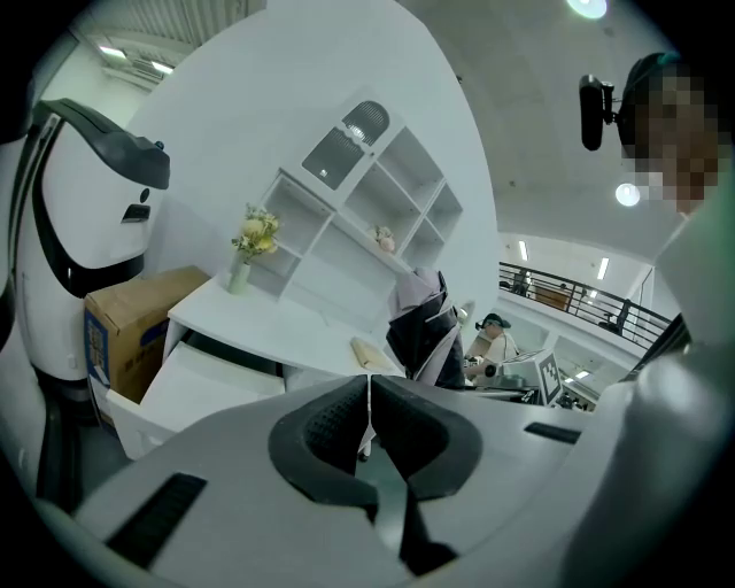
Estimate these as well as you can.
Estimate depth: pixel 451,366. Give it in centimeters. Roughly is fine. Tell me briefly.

Measured from the camera, pixel 451,366 is 16 centimeters away.

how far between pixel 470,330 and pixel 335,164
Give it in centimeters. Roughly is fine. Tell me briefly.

Taking depth into account, pixel 470,330 and pixel 335,164 are 248 centimeters apart.

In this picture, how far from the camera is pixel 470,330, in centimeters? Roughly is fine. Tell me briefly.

Measured from the camera, pixel 470,330 is 223 centimeters away.

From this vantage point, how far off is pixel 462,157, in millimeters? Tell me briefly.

Seen from the camera, pixel 462,157 lies at a depth of 1288 millimeters.

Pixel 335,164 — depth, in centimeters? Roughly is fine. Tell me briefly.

The distance between the lens and pixel 335,164 is 68 centimeters.

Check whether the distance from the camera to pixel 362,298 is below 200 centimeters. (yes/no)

Yes.

